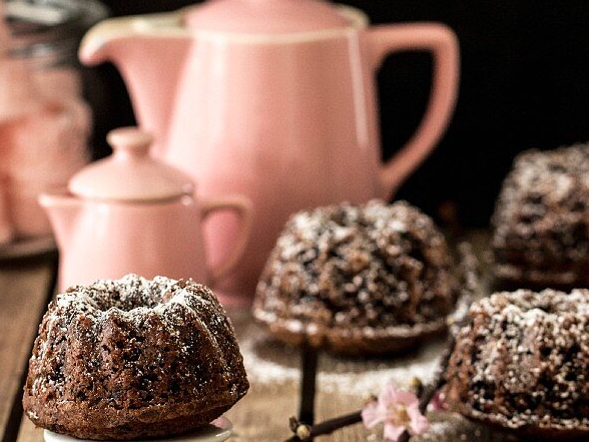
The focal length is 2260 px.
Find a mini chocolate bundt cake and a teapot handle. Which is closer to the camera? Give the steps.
Mini chocolate bundt cake: at (134, 360), depth ≈ 94.2 cm
Teapot handle: at (437, 94), depth ≈ 129.3 cm
Depths: 94.2 < 129.3
Closer: mini chocolate bundt cake
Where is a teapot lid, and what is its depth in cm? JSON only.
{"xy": [266, 2], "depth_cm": 123.1}
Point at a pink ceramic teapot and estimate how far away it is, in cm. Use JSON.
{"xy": [271, 97], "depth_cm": 121.7}
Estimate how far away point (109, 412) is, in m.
0.94
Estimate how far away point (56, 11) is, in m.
1.34
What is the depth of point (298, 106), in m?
1.22
